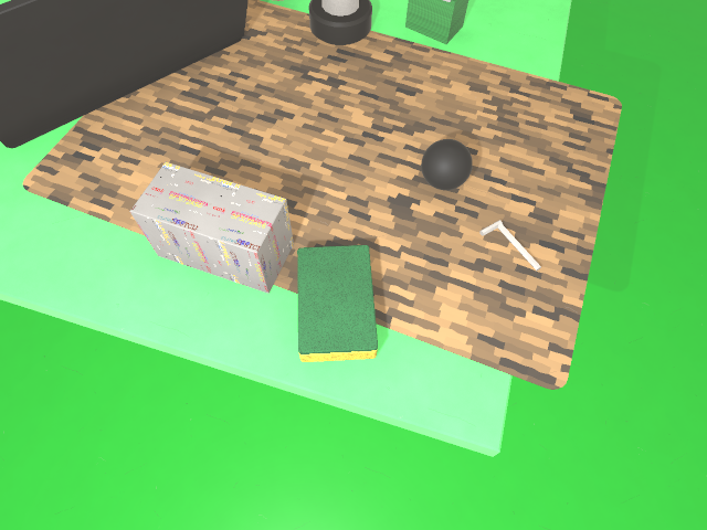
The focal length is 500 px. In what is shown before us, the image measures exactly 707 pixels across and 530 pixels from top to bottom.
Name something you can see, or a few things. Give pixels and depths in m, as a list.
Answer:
- hex key [512, 241]: 0.545 m
- laptop [98, 53]: 0.548 m
- box [215, 225]: 0.457 m
- ball [446, 165]: 0.538 m

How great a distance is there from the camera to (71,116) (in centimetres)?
62.1

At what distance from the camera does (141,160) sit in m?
0.60

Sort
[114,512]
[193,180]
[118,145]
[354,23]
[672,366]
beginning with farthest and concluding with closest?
[672,366], [114,512], [354,23], [118,145], [193,180]

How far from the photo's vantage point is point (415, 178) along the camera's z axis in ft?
1.94

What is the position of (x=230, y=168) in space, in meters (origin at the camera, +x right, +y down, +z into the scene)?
(-0.146, -0.114, 0.596)

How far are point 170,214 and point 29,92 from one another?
0.772 feet

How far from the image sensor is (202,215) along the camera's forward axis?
0.46 m

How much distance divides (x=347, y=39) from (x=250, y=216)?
0.37 m

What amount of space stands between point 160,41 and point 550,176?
19.27 inches

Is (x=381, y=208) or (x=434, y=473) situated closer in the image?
(x=381, y=208)

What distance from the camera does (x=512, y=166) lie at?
604mm

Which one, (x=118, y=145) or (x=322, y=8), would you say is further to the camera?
(x=322, y=8)

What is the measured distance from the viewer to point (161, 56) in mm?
627

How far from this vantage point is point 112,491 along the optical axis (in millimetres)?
1102

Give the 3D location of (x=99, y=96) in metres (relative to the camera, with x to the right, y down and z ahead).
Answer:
(-0.313, -0.208, 0.621)

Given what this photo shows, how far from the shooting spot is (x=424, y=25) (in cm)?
71.1

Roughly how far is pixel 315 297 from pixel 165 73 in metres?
0.40
